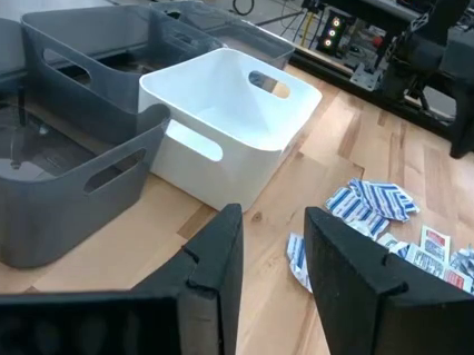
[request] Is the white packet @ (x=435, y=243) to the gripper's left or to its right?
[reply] Right
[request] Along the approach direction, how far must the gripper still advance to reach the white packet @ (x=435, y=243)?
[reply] Around 25.0 centimetres
